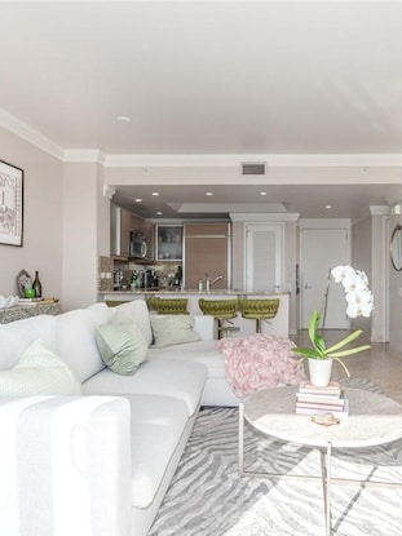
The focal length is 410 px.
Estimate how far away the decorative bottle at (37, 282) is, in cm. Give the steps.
Edge pixels: (35, 270), (40, 298)
Actual span ~ 29.3 cm
Apparent span = sqrt((40 - 35)**2 + (298 - 270)**2) = 28 px
Depth = focal length * actual span / apparent span = 410 * 29.3 / 28 = 429.0 cm
